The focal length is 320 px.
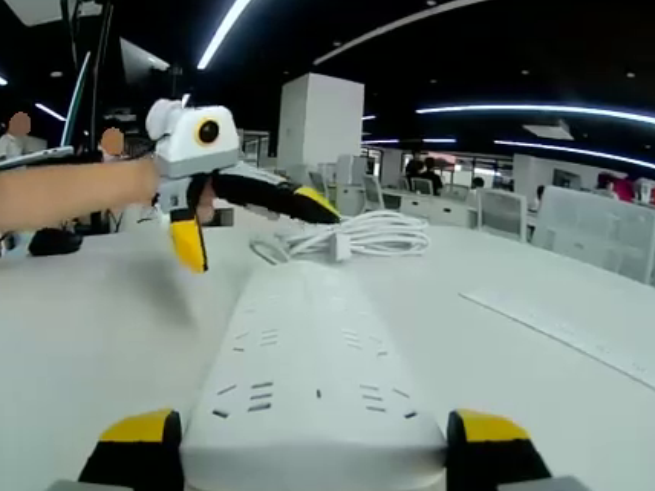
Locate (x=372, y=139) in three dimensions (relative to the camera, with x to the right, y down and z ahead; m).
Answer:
(0.827, -1.942, 5.673)

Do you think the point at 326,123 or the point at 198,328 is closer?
the point at 198,328

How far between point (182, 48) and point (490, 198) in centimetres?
427.2

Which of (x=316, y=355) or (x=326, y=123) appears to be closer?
(x=316, y=355)

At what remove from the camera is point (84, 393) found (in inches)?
4.72

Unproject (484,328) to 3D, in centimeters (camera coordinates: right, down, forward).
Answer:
(13.6, 6.8, 24.9)

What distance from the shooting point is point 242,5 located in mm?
2477

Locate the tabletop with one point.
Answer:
[593, 349]

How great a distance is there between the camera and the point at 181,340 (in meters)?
0.193

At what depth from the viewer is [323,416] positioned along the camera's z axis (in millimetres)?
98

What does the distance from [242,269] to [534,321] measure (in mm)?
321

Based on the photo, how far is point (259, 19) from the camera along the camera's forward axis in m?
3.076

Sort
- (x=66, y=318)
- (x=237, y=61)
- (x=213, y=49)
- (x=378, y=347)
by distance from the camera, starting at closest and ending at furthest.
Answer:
(x=378, y=347) → (x=66, y=318) → (x=213, y=49) → (x=237, y=61)

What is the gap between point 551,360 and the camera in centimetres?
19.3

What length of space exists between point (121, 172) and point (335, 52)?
442.9 cm

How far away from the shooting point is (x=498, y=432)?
0.263ft

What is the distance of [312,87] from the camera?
4.424 m

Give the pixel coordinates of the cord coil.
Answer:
(355, 237)

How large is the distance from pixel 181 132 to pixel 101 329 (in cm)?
18.9
